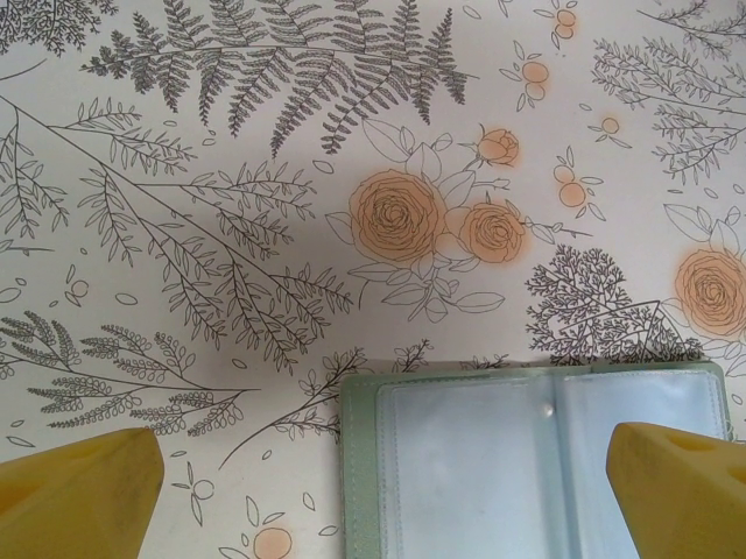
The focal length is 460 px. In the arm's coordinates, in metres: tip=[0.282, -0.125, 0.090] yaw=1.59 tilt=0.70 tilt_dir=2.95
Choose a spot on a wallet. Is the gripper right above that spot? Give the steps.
Wallet: at (363, 467)
Going straight down, the gripper lands at: (349, 421)
Offset right in the picture ≈ 0.006 m
Offset up in the picture ≈ -0.016 m
Picture right, in the arm's axes = (cos(yaw), sin(yaw)) = (cos(1.59), sin(1.59)) = (-0.019, 1.000)
Picture up, in the arm's axes = (-sin(yaw), cos(yaw)) = (-1.000, -0.019)
Move = offset right × picture right + offset up × picture up = 0.006 × (-0.019, 1.000) + (-0.016) × (-1.000, -0.019) = (0.016, 0.006) m
Goal = tip + move = (0.282, -0.125) + (0.016, 0.006) = (0.298, -0.119) m
Distance to move = √(0.016² + 0.006²) = 0.017 m
Lined up (within 0.02 m)? 0.017 < 0.02, so yes
